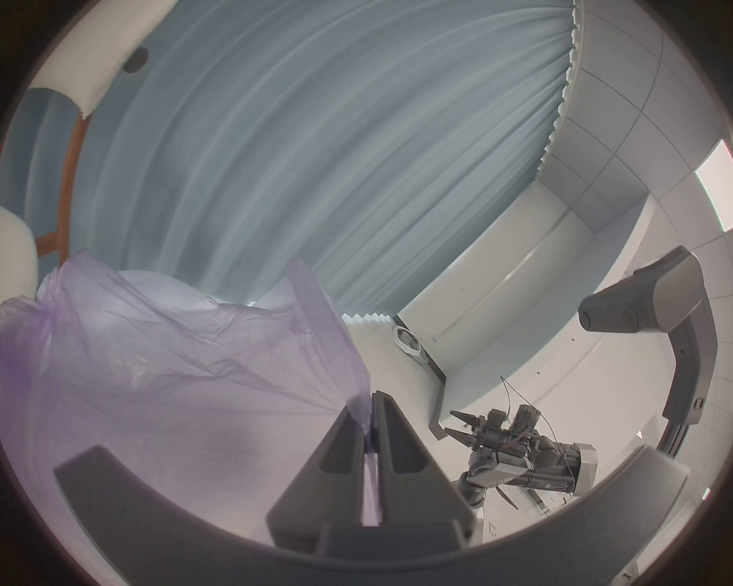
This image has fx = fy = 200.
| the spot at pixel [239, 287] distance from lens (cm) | 70 |
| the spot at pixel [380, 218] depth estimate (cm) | 88 |
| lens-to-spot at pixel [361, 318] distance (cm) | 181 |
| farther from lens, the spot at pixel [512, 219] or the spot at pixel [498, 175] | spot at pixel [512, 219] |
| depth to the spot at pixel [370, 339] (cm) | 165 |
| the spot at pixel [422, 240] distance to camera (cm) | 128 |
